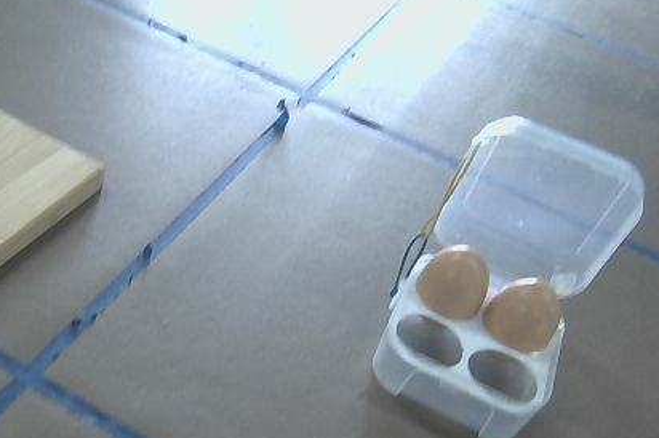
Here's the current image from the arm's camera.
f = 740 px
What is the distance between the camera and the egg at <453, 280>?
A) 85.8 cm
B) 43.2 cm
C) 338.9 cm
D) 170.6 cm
B
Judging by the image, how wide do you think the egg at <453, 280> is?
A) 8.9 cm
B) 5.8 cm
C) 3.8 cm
C
